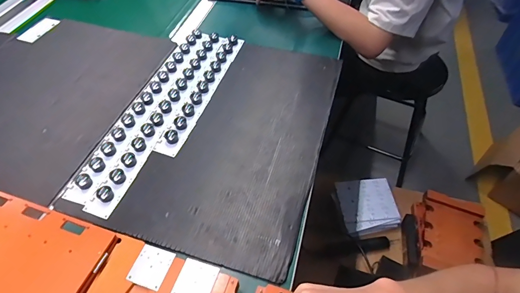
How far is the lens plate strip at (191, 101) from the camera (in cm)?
64.9
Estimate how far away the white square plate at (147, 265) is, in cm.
41.2
